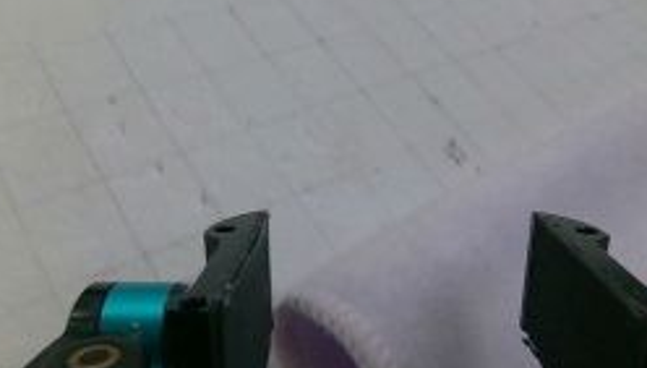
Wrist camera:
Prompt: Please compute the straight-line distance between pixel (16,24) and pixel (136,319). (in centimetres) Just the number.
Response: 12.5

Prompt: How much distance separates the camera from pixel (84,123)? (in centimetres) Just the number.
Response: 14.8

Prompt: If I'm looking through this camera, how far away is pixel (136,319)? (in centimetres) Just the number.
Response: 7.4

Prompt: Pixel (16,24) farther than pixel (481,241) by? (in centimetres) Just the number.
Response: 2.7

Prompt: What's the distance from my viewpoint to pixel (139,32)? (in centimetres) Just the number.
Response: 17.2

Prompt: What's the as-the-crow-flies distance from pixel (481,241) to pixel (84,332)? (in centimetres) Just the number.
Response: 9.4

Prompt: how far away is pixel (61,361) from pixel (84,123)
(in centimetres) Just the number.
Response: 9.6

